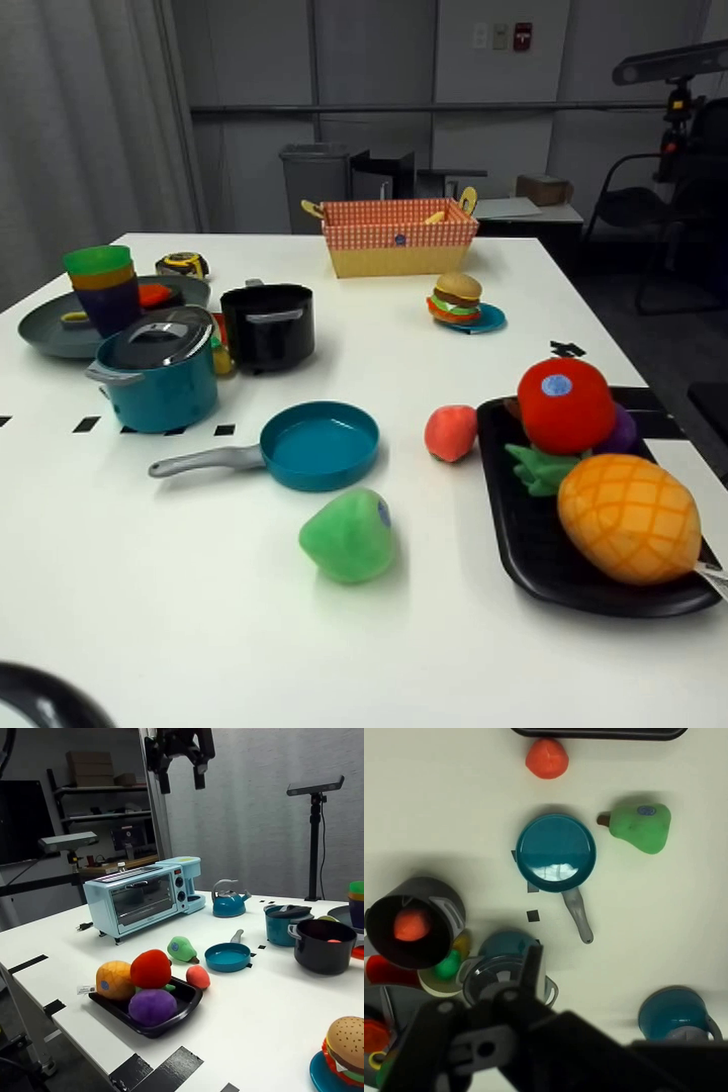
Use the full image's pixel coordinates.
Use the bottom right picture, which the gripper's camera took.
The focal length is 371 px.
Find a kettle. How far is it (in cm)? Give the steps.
Pixel: (670, 1011)
Endpoints: (639, 1013), (707, 1013)
Span in the image = 707 - 639 = 68 px
Real span: about 11.5 cm
Distance = focal length * real span / span in the image = 371 * 11.5 / 68 = 62.7 cm
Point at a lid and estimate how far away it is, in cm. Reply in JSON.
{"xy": [490, 973], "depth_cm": 51.4}
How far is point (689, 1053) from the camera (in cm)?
9.3
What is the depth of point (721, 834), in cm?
54.9
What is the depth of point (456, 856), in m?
0.533
